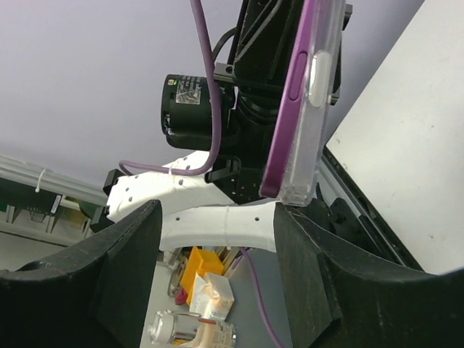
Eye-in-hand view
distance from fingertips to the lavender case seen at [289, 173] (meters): 0.042
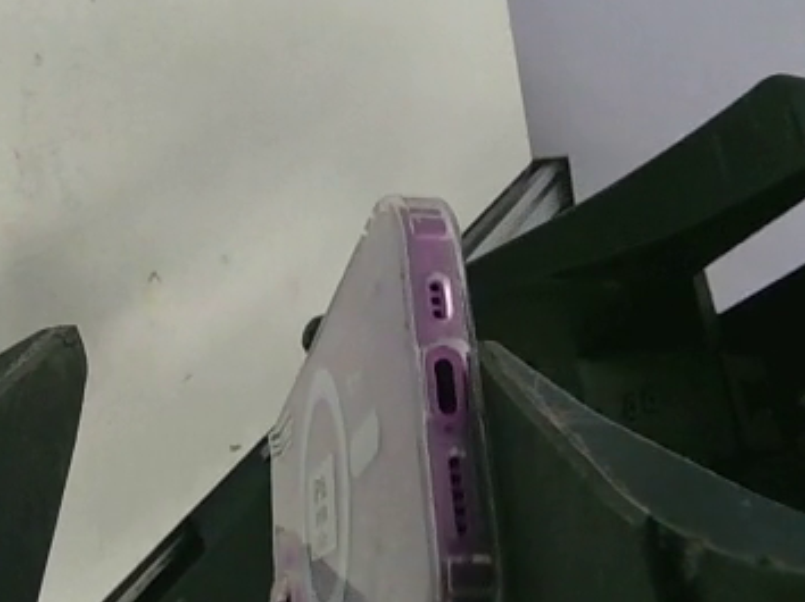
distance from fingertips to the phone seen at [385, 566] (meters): 0.039
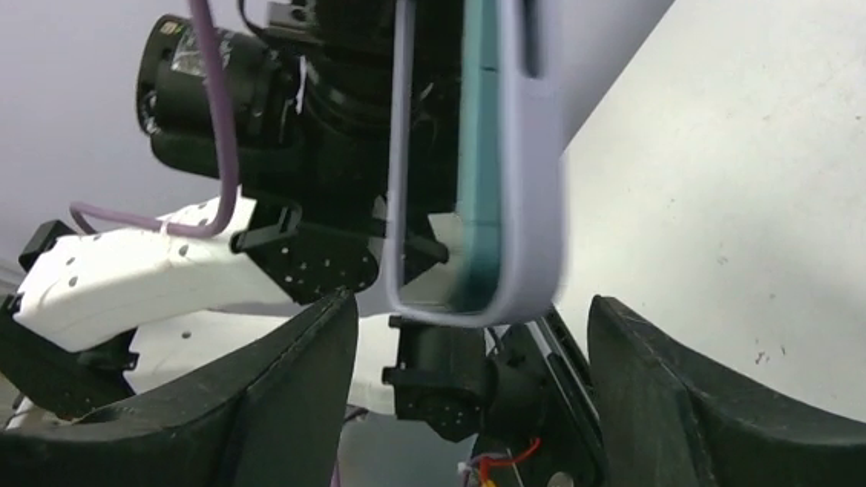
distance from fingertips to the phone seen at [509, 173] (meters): 0.053
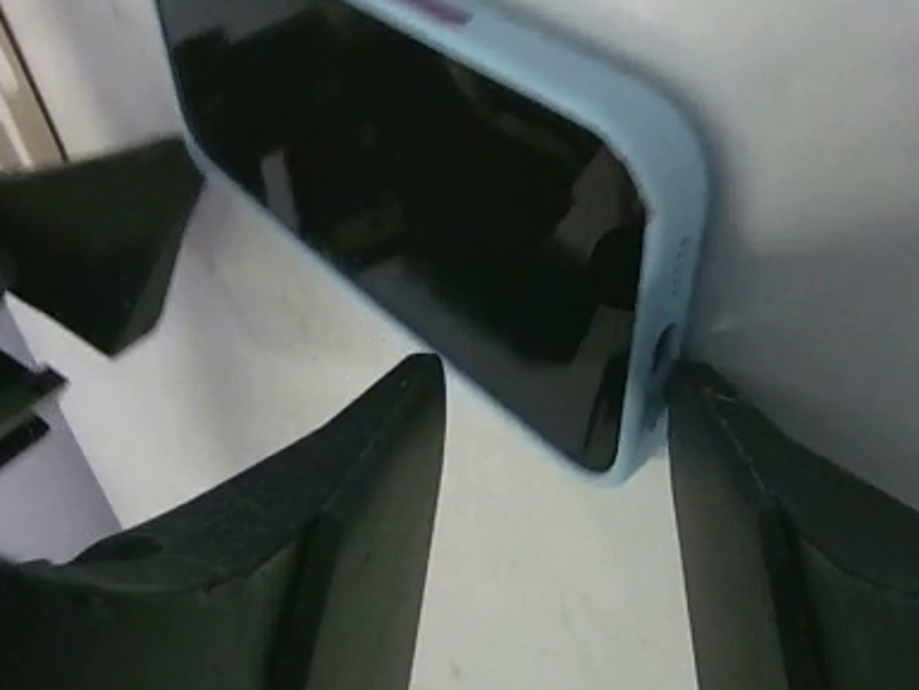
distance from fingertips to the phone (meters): 0.036
